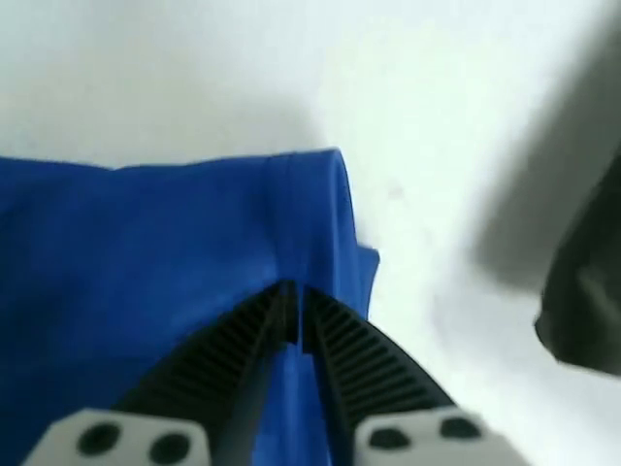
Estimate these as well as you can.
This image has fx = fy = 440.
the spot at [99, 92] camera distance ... 17 centimetres
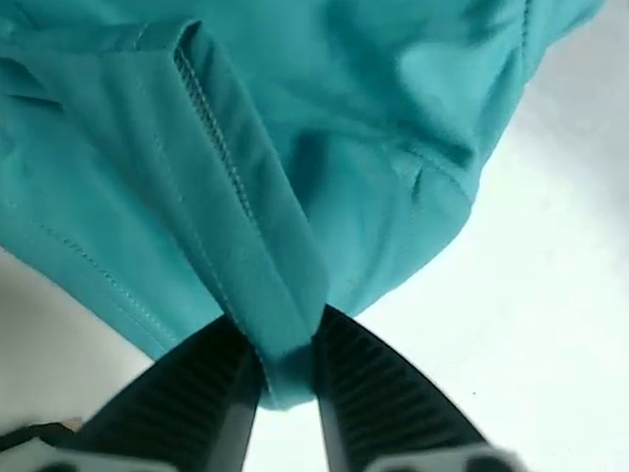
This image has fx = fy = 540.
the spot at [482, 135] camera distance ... 18 centimetres
